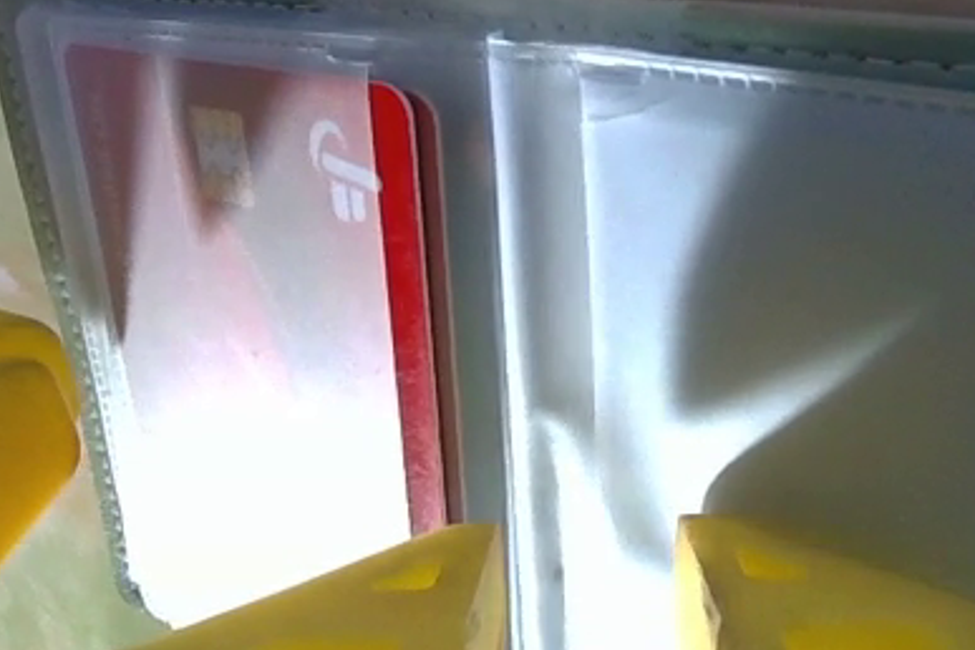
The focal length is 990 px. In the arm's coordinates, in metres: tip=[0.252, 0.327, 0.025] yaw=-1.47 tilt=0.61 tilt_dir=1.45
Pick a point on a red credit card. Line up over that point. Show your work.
Red credit card: at (265, 308)
Spot straight below the gripper: (634, 521)
Error right in the image ≈ -0.048 m
Error up in the image ≈ 0.015 m
Image right, in the arm's axes = (cos(yaw), sin(yaw)) = (cos(-1.47), sin(-1.47)) = (0.101, -0.995)
Image up, in the arm's axes = (-sin(yaw), cos(yaw)) = (0.995, 0.101)
Move = error right × image right + error up × image up = -0.048 × (0.101, -0.995) + 0.015 × (0.995, 0.101) = (0.010, 0.049) m
Target = tip + move = (0.252, 0.327) + (0.010, 0.049) = (0.262, 0.376) m
Distance to move = √(0.010² + 0.049²) = 0.050 m
Lined up before the move (within 0.02 m)? 0.050 ≥ 0.02, so no
